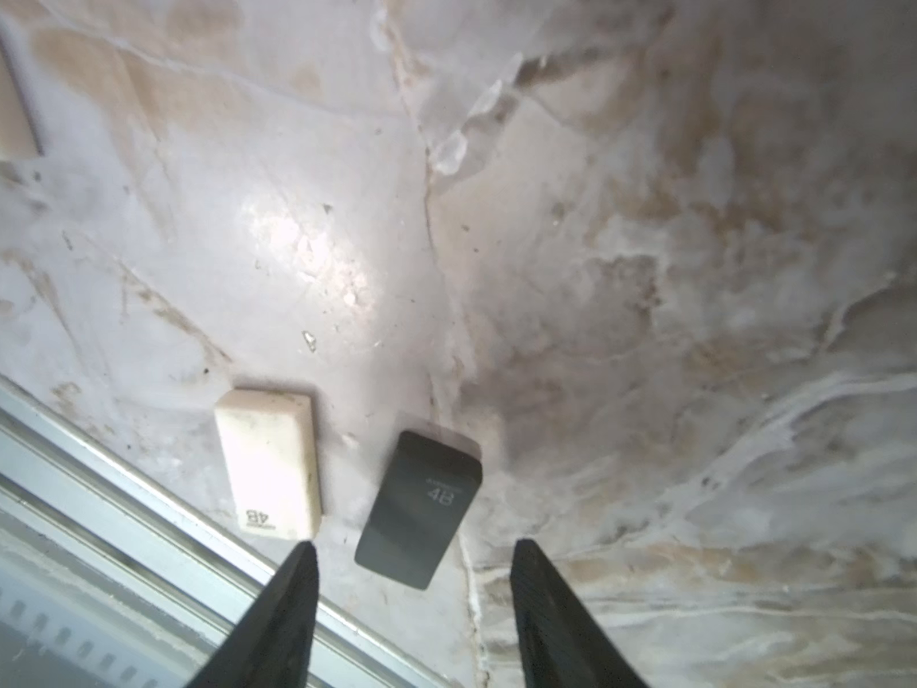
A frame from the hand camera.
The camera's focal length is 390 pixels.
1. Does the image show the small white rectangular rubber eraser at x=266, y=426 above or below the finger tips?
Above
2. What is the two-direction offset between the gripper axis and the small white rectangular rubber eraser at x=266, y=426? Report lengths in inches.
1.6 inches to the left; 0.9 inches up
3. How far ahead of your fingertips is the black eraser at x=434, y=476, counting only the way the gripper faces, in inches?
0.6 inches
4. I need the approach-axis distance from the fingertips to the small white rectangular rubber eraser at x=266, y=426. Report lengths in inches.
0.8 inches
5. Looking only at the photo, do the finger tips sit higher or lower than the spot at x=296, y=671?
Higher
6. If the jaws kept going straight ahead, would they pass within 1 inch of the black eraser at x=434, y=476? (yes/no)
Yes
